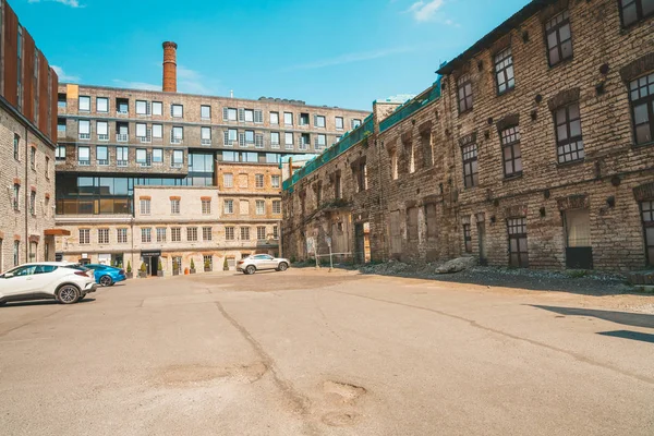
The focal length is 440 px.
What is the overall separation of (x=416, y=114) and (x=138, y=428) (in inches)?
863

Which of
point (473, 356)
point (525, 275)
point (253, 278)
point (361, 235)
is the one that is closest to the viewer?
point (473, 356)

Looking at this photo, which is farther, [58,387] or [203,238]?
[203,238]

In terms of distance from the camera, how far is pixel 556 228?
1524 centimetres

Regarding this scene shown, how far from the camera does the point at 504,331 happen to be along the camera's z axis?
23.5 ft

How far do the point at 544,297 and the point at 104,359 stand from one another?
1014 cm

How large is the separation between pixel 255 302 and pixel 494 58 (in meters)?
14.0

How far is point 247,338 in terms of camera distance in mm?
7480

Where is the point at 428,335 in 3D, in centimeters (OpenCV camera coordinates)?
(167, 191, 718)

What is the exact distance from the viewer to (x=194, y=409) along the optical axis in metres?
4.16

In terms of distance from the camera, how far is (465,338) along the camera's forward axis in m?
6.81

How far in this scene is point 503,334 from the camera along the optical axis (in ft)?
23.0

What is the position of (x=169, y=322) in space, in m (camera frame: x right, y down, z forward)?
(-3.50, 2.31, 9.77)

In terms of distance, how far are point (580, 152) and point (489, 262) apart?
583 centimetres

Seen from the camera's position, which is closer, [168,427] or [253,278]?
[168,427]

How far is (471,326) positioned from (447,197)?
13.8 meters

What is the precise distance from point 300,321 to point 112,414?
209 inches

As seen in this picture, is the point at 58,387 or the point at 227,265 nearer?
the point at 58,387

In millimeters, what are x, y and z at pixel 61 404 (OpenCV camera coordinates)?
(-2672, 1882, 4426)

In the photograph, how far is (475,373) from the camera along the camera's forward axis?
4984 mm

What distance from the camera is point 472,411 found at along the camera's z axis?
386 cm

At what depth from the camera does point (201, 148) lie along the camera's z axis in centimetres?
5431

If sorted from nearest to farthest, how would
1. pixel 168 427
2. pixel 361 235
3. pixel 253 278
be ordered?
pixel 168 427 < pixel 253 278 < pixel 361 235
